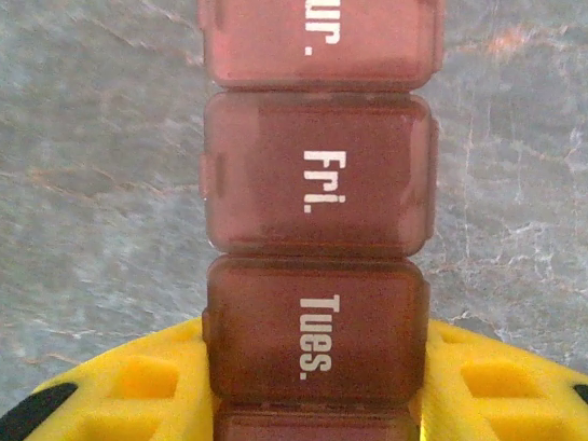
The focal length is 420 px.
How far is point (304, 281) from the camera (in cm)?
7.3
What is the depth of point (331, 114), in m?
0.071
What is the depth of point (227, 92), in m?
0.072
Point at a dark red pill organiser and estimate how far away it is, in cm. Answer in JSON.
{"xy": [312, 8], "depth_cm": 6.9}
